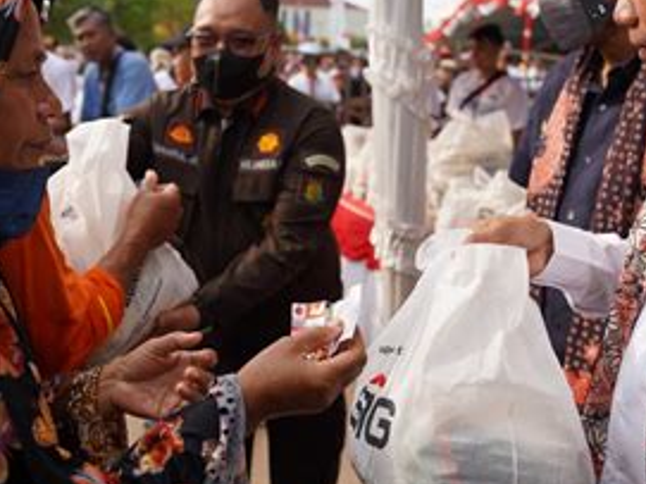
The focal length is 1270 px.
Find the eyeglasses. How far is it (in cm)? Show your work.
Location: (225, 39)
Opposite edges: (187, 39), (268, 39)
Span in pixels = 268 - 187 = 81 px
True span: about 13.6 cm
Distance from the camera = focal length * true span / span in pixels = 1270 * 13.6 / 81 = 213.2 cm
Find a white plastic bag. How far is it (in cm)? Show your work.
Location: (103, 222)
Opposite edges: (77, 127), (148, 332)
Span in pixels = sqrt((148 - 77)^2 + (332 - 127)^2) = 217 px
True span: about 29.9 cm
Distance from the camera = focal length * true span / span in pixels = 1270 * 29.9 / 217 = 175.0 cm
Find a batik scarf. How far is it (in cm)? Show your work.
Location: (609, 194)
Opposite edges: (575, 399), (599, 56)
Span in pixels = sqrt((599 - 575)^2 + (399 - 56)^2) = 344 px
True span: about 50.8 cm
Distance from the camera = focal length * true span / span in pixels = 1270 * 50.8 / 344 = 187.5 cm
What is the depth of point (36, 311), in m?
1.486
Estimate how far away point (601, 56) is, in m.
2.018
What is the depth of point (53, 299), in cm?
149.0
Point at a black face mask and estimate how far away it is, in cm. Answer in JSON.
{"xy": [575, 10], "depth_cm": 200.6}
